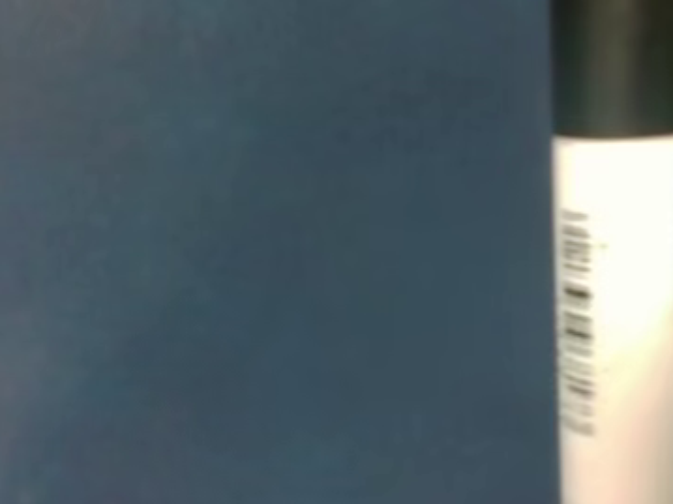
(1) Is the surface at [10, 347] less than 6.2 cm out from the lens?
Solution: Nope
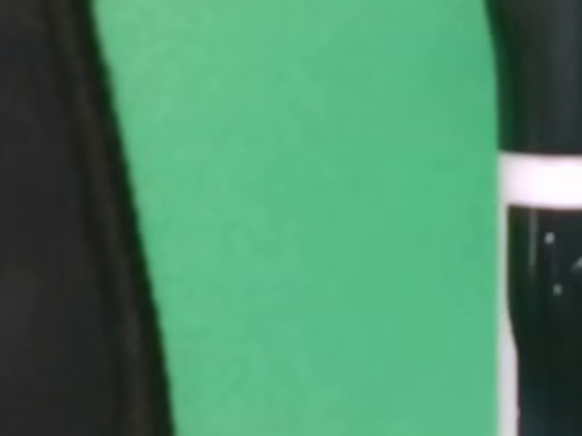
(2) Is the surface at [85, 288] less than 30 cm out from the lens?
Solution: Yep
